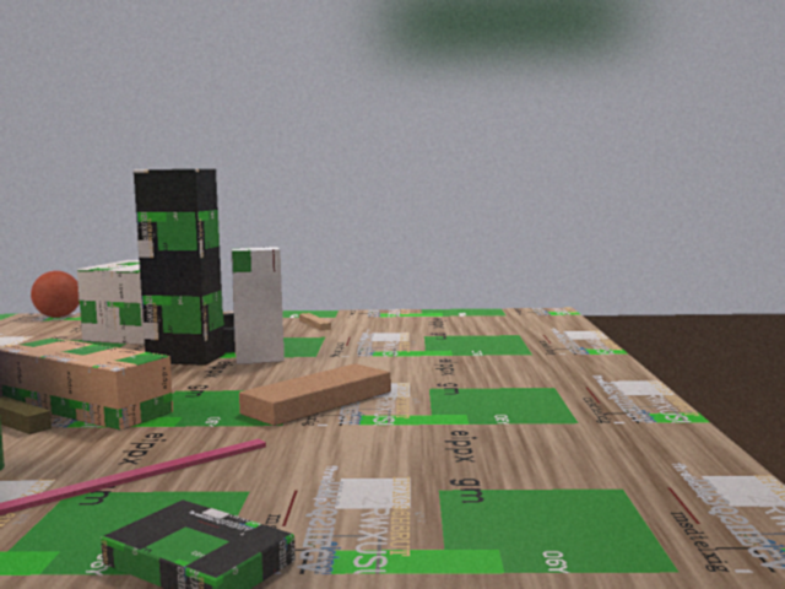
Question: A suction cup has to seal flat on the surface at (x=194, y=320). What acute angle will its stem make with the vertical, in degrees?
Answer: 90

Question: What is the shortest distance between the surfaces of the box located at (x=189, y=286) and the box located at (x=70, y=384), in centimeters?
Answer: 10.0

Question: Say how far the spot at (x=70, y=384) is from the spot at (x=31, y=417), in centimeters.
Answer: 3.9

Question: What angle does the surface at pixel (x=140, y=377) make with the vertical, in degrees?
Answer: 0

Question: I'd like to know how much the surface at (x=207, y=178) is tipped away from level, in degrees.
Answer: 90

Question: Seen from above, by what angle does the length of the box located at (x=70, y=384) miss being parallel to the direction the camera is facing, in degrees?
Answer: 58

